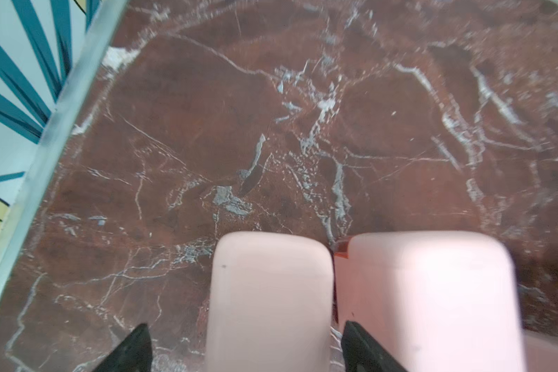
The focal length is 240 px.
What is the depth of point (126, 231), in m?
0.180
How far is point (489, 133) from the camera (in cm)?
19.1
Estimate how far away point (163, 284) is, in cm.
17.4
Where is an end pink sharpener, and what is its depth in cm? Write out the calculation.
Location: (269, 281)
Endpoints: (207, 315), (331, 324)
Apparent size = √((331 - 207)² + (324 - 315)²) = 124 px
Real size ≈ 5.2 cm
Depth = focal length · real size / apparent size = 240 · 5.2 / 124 = 10.1 cm
